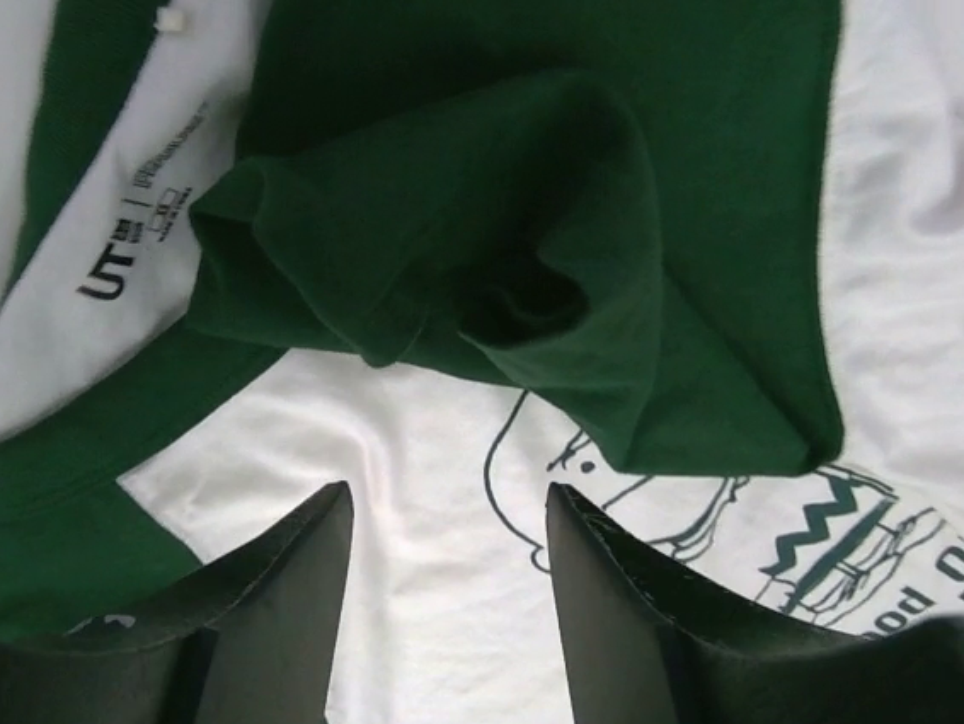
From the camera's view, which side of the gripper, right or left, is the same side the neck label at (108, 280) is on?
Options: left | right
left
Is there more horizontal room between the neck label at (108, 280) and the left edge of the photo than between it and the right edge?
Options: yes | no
no
